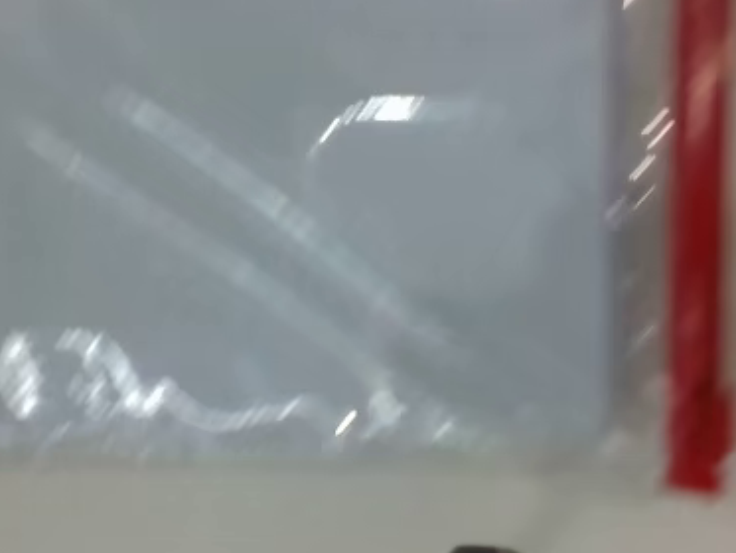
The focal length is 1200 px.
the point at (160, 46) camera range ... 8.5 inches.
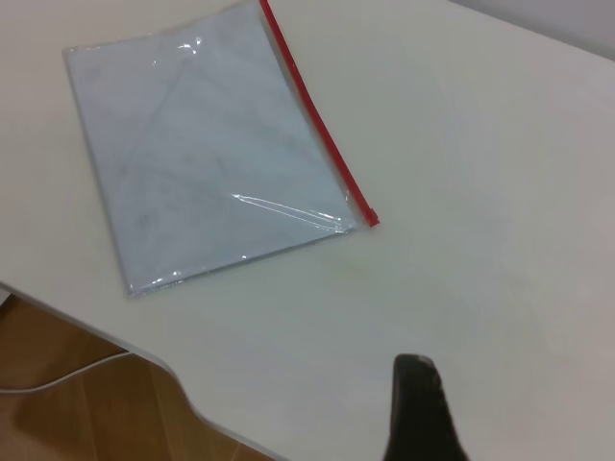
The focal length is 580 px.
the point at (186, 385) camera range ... 18.1 inches.
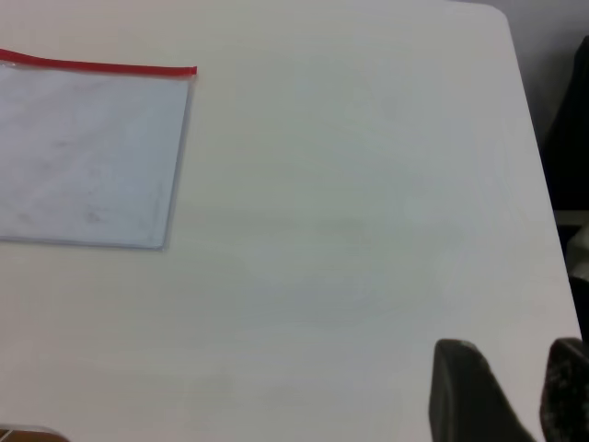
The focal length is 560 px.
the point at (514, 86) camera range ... 26.2 inches.
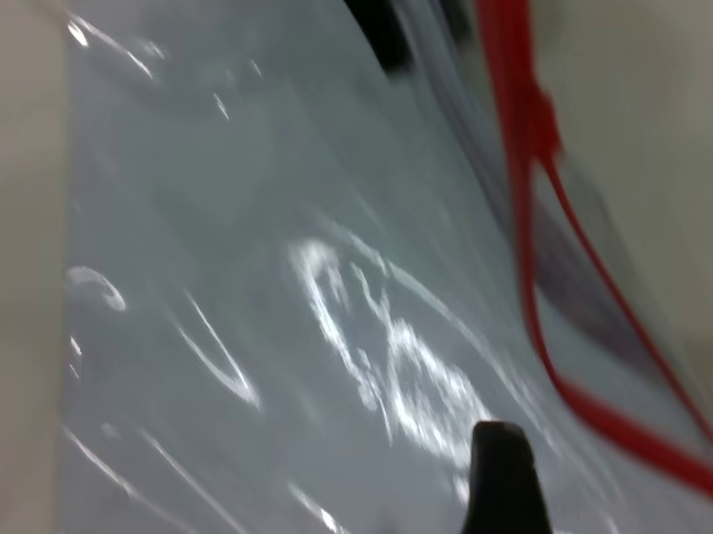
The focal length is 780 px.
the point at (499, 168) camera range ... 10.5 inches.
